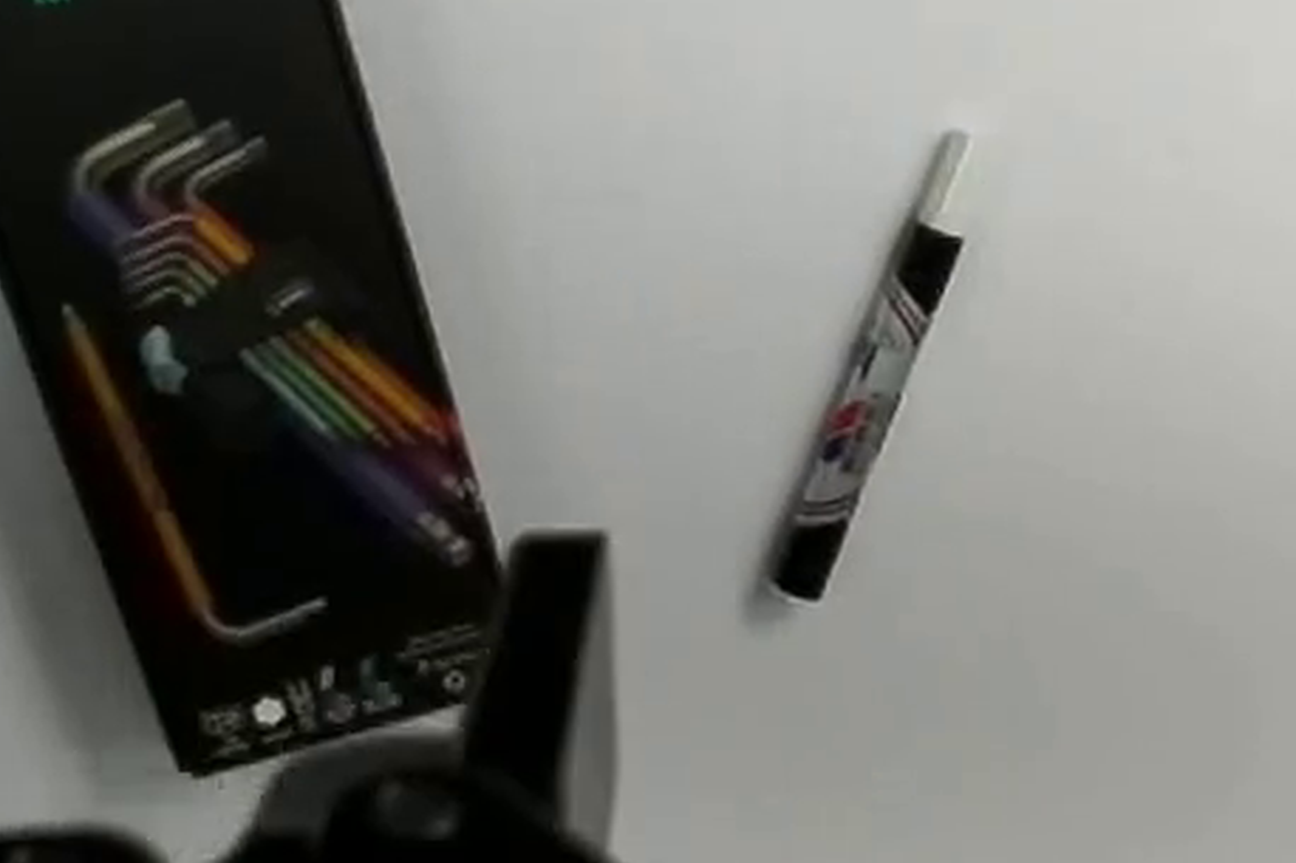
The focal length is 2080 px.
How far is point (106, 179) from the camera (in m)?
0.505
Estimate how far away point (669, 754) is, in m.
0.621
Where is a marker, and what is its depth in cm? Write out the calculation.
Position in the image: (926, 256)
Endpoints: (786, 595), (964, 160)
Apparent size = √((964 - 786)² + (595 - 160)²) = 470 px
True size ≈ 13.6 cm
Depth = focal length × true size / apparent size = 2080 × 13.6 / 470 = 60.2 cm
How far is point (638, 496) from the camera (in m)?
0.594
